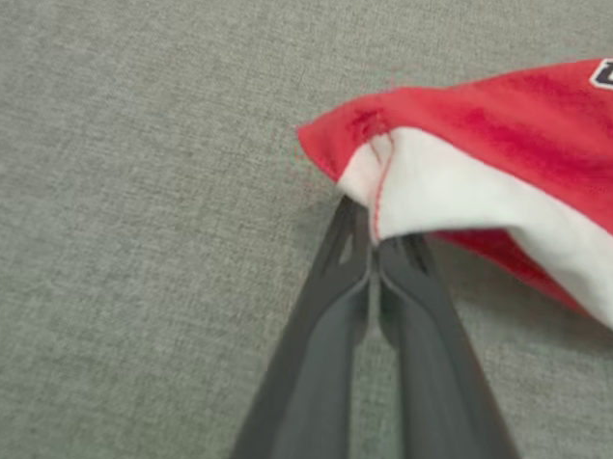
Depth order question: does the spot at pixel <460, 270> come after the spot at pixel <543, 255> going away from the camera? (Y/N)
Y
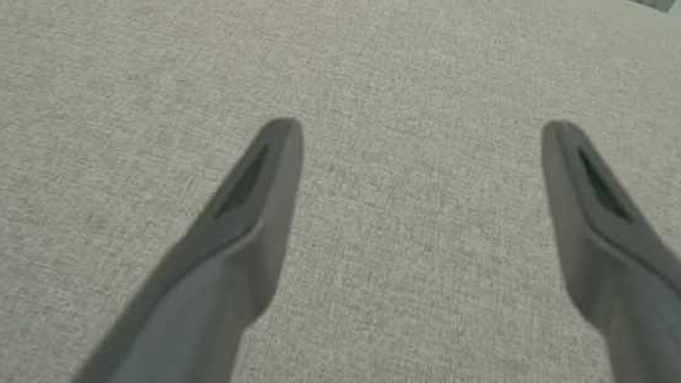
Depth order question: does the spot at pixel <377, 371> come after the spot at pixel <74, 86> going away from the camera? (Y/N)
N
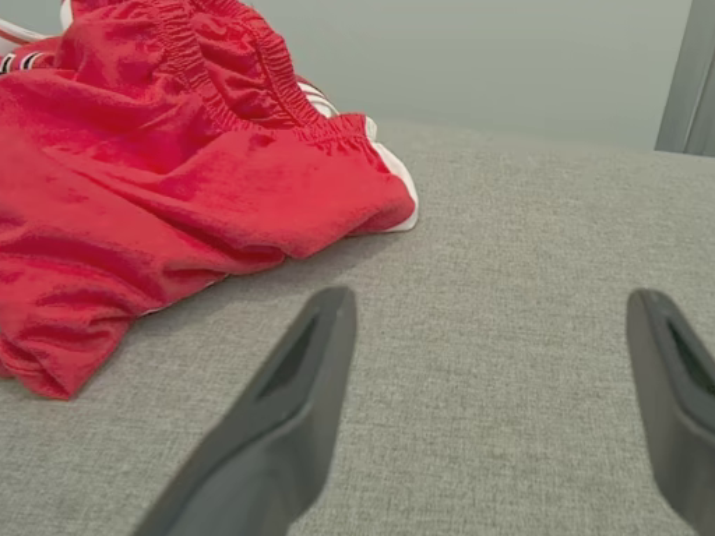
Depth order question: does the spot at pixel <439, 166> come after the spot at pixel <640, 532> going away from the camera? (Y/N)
Y
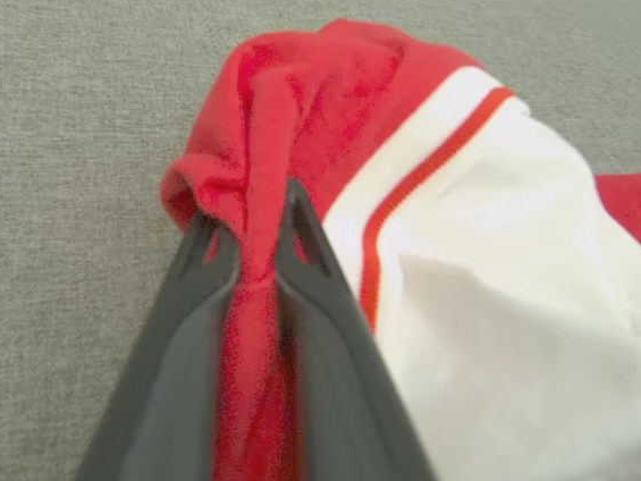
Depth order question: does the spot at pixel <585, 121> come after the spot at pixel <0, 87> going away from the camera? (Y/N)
Y
